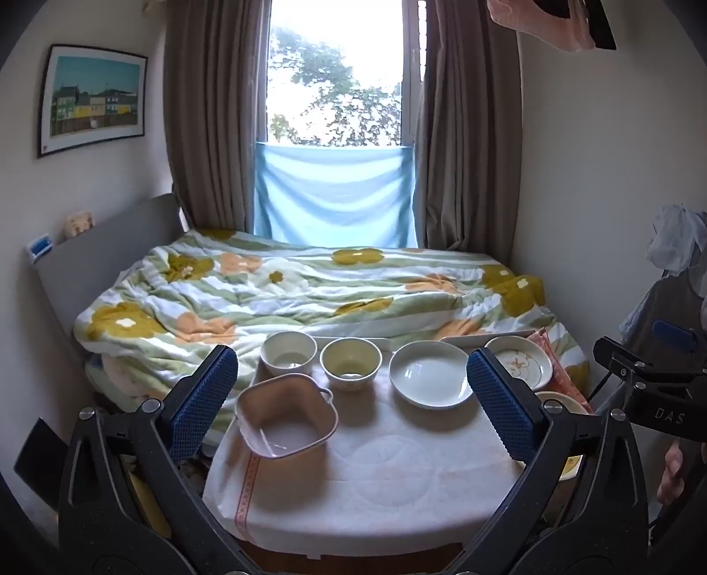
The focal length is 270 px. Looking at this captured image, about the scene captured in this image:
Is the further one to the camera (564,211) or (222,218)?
(222,218)

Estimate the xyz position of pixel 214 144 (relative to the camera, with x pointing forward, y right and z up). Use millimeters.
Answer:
(1273, -787, 713)

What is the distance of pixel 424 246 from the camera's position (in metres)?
1.601

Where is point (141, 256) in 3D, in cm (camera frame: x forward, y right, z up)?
(101.2, -102.0, 7.3)

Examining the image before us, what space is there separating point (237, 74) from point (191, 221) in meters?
0.912

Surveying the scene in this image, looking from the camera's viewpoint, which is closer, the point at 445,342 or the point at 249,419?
the point at 249,419

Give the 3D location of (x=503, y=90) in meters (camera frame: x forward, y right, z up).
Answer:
(1.086, 0.821, 0.991)

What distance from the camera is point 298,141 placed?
1.505 m

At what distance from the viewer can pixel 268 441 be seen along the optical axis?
384mm

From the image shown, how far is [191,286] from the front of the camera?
1.008 m

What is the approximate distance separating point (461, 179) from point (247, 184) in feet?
3.931

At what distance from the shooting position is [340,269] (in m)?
1.272

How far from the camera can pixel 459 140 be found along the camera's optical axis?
1259 mm

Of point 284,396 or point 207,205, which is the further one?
point 207,205

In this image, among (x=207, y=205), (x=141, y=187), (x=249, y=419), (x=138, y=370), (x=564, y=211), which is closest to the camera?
(x=249, y=419)

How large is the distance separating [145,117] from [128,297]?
1055 mm

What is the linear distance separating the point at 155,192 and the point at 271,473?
157.2cm

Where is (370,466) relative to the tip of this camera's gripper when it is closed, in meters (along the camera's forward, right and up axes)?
(0.222, 0.026, -0.274)

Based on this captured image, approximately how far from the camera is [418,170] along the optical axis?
1457 mm

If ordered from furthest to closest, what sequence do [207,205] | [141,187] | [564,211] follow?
[207,205], [141,187], [564,211]

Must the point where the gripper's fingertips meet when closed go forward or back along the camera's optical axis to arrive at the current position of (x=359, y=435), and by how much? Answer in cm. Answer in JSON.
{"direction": "forward", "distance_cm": 27.7}

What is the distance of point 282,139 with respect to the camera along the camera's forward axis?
1.494 m

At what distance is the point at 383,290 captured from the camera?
1132 mm

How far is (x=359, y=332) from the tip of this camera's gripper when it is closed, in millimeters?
753

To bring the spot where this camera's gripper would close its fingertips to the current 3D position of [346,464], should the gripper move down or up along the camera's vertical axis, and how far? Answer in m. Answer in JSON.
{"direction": "down", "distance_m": 0.271}

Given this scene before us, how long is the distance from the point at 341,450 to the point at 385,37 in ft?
6.483

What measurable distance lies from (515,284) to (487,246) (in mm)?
555
